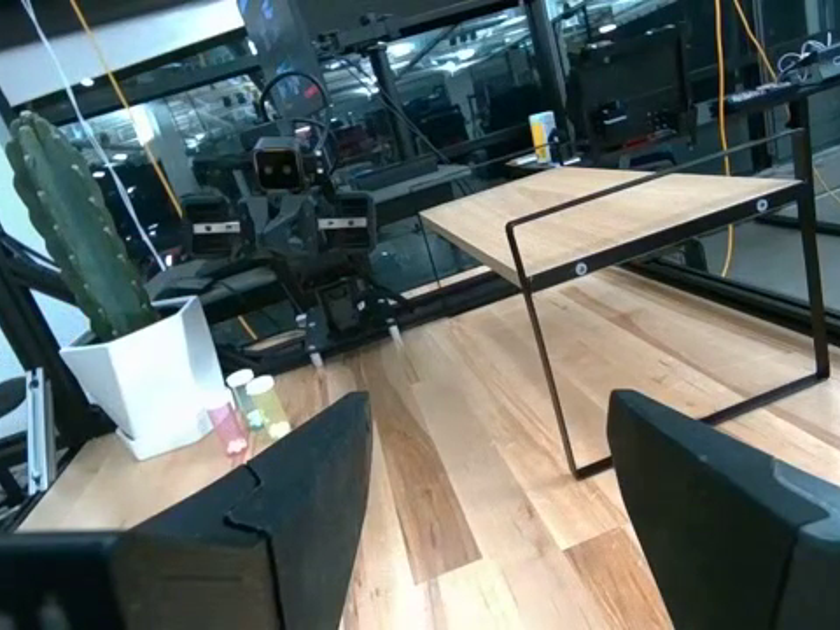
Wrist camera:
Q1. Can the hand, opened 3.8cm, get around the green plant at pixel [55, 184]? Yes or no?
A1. no

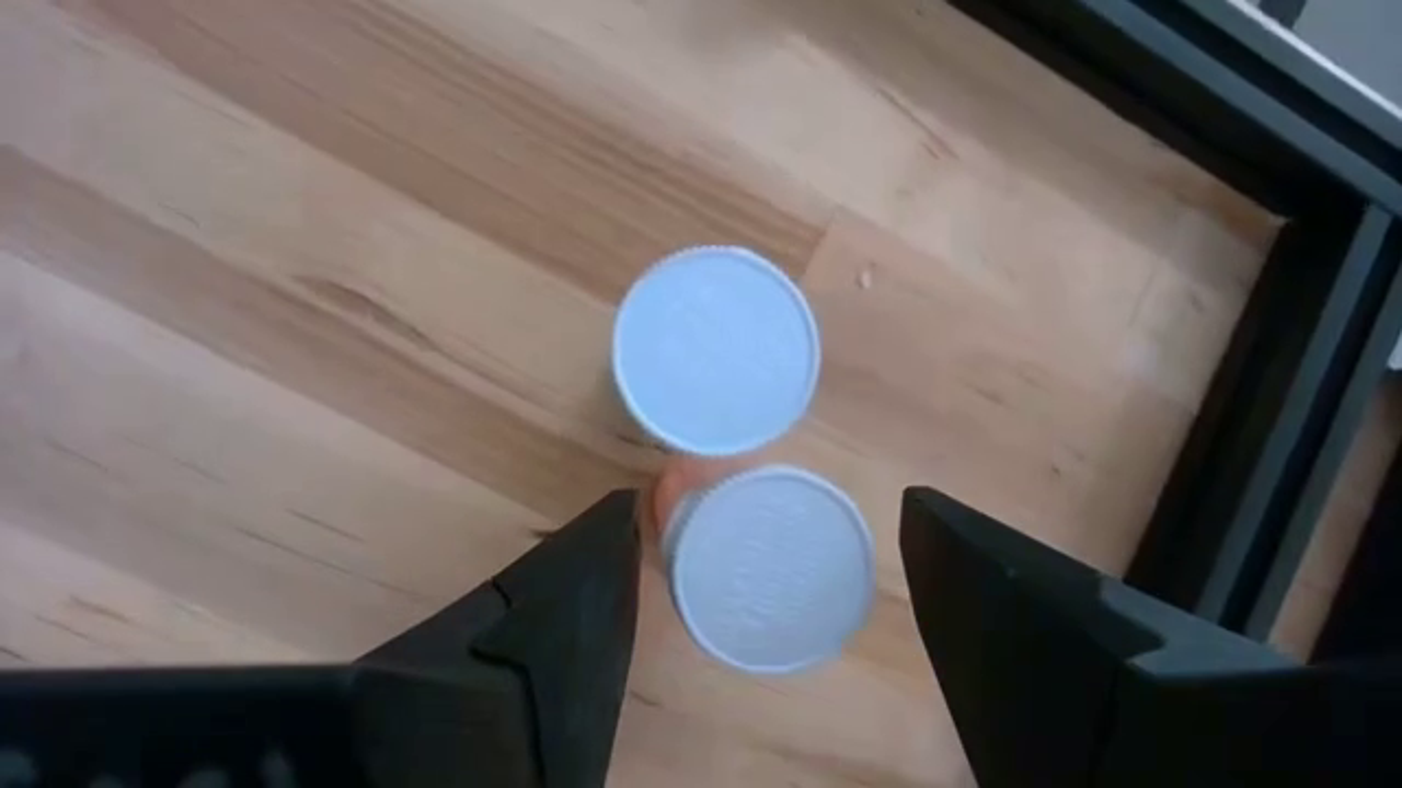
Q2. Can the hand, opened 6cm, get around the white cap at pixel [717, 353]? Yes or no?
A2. yes

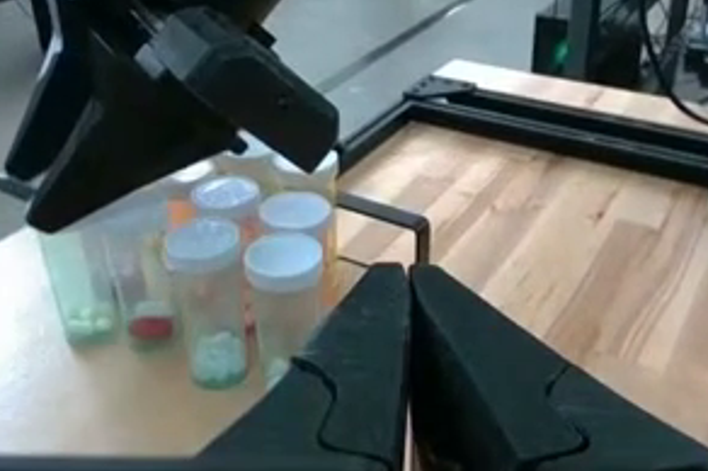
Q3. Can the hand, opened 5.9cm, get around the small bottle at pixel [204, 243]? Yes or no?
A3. yes

